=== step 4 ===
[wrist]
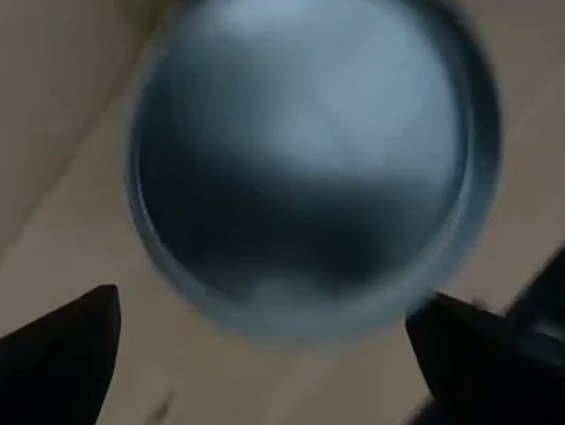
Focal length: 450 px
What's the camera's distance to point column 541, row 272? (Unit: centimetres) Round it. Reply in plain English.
Relative to the camera, point column 541, row 272 sits at a depth of 24 centimeters.

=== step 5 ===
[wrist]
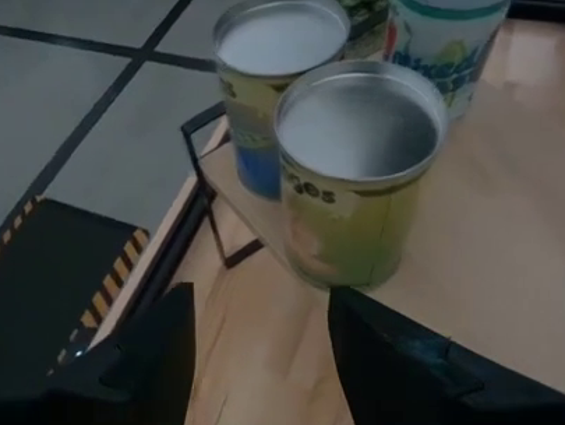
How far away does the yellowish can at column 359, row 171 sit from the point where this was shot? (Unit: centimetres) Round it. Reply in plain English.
The z-distance from the camera to the yellowish can at column 359, row 171 is 17 centimeters.

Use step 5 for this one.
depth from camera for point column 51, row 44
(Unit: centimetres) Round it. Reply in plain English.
The distance from the camera to point column 51, row 44 comes out to 211 centimeters.

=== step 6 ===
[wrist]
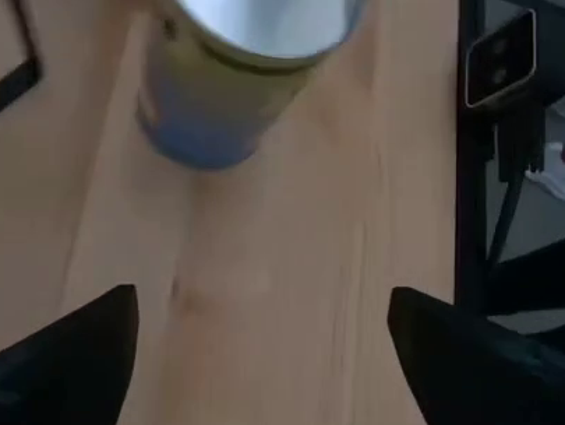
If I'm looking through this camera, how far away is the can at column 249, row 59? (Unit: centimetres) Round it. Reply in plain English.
From the lens, the can at column 249, row 59 is about 14 centimeters away.

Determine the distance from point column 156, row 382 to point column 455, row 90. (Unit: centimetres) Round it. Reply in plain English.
Going straight from point column 156, row 382 to point column 455, row 90 covers 25 centimeters.

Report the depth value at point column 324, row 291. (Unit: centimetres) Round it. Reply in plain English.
The camera sees point column 324, row 291 at a depth of 24 centimeters.

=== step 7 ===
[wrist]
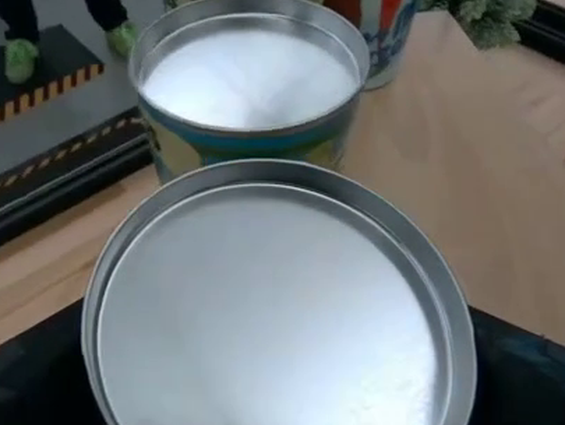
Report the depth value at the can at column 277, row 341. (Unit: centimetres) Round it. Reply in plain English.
From the viewpoint of this photo, the can at column 277, row 341 is 8 centimeters away.

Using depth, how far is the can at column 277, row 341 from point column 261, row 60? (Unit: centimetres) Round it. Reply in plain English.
Between the can at column 277, row 341 and point column 261, row 60, the distance is 9 centimeters.

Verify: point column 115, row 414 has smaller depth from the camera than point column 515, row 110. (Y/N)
Y.

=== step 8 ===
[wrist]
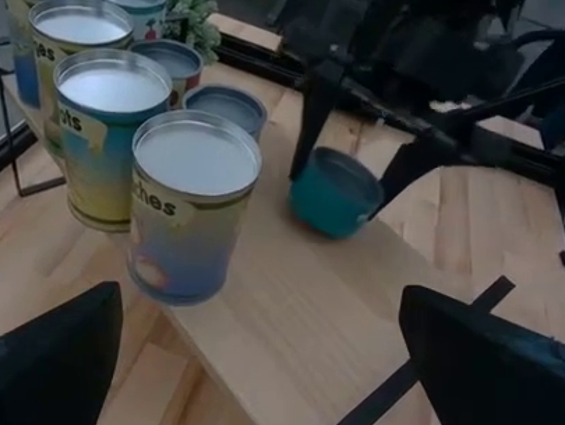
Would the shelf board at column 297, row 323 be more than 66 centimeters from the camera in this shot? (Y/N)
N.

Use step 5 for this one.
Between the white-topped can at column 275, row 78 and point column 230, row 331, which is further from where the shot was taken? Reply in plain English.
Of the two, point column 230, row 331 and the white-topped can at column 275, row 78, the farther is point column 230, row 331.

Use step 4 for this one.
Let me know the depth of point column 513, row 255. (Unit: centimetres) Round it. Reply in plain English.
The distance between the lens and point column 513, row 255 is 23 centimeters.

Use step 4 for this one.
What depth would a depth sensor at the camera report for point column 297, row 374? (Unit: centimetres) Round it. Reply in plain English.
Looking through the camera, point column 297, row 374 is about 21 centimeters away.

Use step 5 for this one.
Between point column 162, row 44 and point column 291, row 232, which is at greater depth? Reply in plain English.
Between point column 162, row 44 and point column 291, row 232, the object deeper in the scene is point column 162, row 44.

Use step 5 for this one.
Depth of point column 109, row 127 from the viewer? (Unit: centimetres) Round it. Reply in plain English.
From where the picture was taken, point column 109, row 127 is about 175 centimeters away.

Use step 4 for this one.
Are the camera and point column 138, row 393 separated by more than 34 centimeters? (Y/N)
N.

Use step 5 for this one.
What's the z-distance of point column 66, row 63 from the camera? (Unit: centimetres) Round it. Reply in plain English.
Point column 66, row 63 has a depth from the camera of 203 centimeters.

